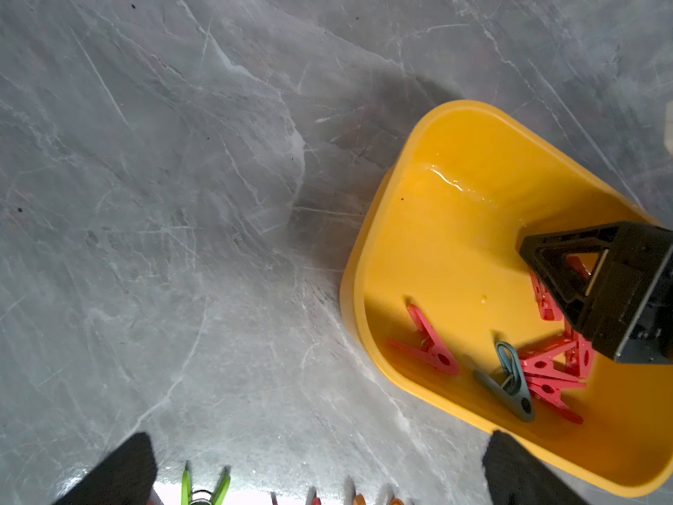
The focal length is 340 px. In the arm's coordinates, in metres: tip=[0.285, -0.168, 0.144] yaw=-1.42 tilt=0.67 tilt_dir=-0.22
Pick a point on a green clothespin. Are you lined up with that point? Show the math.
Green clothespin: pixel (201, 504)
Going straight down, the gripper lands at: (270, 371)
Offset right in the image ~ -0.039 m
Offset up in the image ~ -0.070 m
Image right, in the arm's axes = (cos(yaw), sin(yaw)) = (cos(-1.42), sin(-1.42)) = (0.150, -0.989)
Image up, in the arm's axes = (-sin(yaw), cos(yaw)) = (0.989, 0.150)
Move = offset right * image right + offset up * image up = -0.039 * (0.150, -0.989) + (-0.070) * (0.989, 0.150) = (-0.075, 0.028) m
Goal = tip + move = (0.285, -0.168) + (-0.075, 0.028) = (0.210, -0.140) m
Distance to move = sqrt((-0.075)**2 + 0.028**2) = 0.080 m
Lined up (within 0.02 m)? 0.080 >= 0.02, so no
